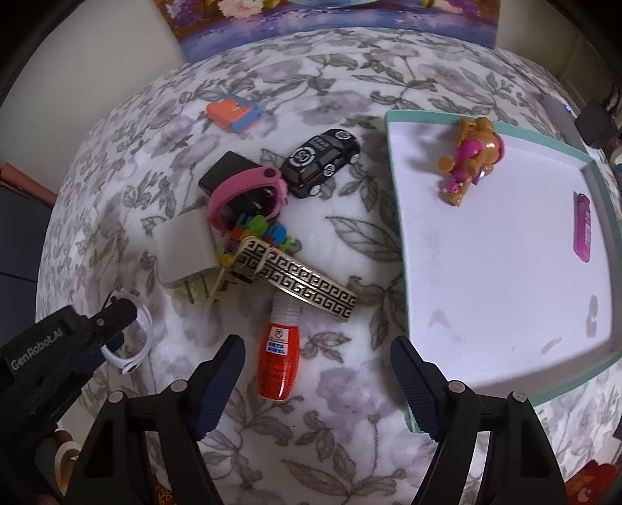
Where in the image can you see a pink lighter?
(583, 227)

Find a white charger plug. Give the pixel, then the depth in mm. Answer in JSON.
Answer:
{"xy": [187, 249], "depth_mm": 136}

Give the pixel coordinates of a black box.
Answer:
[224, 175]

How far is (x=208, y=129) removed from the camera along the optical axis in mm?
226

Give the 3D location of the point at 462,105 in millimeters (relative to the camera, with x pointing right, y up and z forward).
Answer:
(159, 183, 173)

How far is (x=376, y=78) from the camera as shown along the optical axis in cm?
19.7

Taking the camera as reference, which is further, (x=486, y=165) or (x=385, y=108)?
(x=385, y=108)

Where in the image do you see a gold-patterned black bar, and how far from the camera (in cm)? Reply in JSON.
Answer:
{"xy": [299, 280], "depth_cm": 14.0}

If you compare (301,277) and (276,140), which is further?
(276,140)

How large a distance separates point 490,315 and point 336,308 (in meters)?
0.115

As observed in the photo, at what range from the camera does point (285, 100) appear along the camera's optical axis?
0.210 metres

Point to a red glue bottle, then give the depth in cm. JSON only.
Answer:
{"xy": [280, 356], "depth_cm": 14.6}

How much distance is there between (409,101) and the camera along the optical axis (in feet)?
0.602

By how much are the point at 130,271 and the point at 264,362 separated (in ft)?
0.638

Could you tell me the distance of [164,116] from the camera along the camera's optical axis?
0.860ft

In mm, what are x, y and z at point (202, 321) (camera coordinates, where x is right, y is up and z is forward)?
(-94, -40, 181)

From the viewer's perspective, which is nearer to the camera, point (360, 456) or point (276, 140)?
point (360, 456)

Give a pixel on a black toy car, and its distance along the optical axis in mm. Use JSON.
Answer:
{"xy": [321, 161], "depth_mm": 162}

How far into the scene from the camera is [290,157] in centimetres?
16.3

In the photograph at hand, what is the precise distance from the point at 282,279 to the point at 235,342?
0.051 meters

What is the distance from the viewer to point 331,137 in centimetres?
17.0

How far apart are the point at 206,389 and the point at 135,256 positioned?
227 millimetres

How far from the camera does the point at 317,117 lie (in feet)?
0.648
